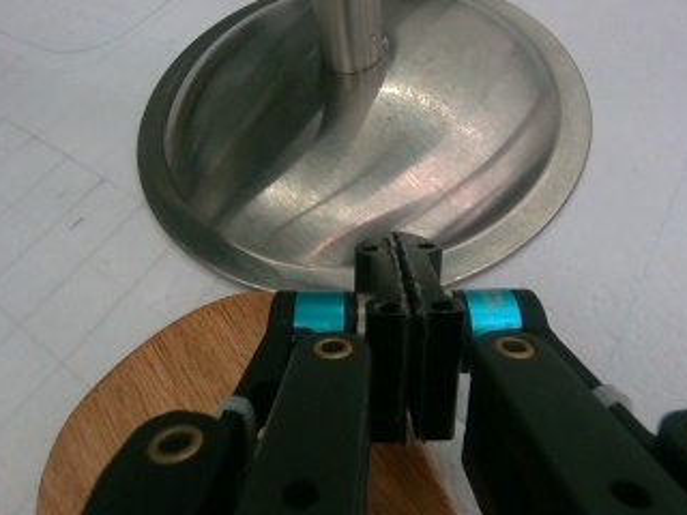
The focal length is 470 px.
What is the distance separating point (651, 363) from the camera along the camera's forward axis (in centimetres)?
10.7

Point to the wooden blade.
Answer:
[170,387]

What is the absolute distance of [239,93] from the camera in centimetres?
16.0

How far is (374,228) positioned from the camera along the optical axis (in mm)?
128

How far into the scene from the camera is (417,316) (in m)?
0.07

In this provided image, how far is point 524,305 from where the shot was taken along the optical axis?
7.4 centimetres

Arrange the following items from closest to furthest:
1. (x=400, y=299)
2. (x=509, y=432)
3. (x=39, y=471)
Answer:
(x=509, y=432), (x=400, y=299), (x=39, y=471)

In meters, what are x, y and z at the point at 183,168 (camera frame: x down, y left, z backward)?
(-0.028, 0.050, -0.147)

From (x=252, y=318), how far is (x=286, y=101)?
0.256 ft

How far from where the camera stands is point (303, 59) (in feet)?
0.54

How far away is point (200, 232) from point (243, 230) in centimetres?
1.3

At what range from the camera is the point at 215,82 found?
16.5 cm

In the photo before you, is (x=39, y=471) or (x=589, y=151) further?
(x=589, y=151)

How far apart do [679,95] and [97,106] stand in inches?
7.84

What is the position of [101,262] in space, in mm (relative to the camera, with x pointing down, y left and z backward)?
(2, 71, -136)

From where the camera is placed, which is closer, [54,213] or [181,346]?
[181,346]

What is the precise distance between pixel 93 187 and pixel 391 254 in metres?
0.11

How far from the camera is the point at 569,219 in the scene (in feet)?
0.42
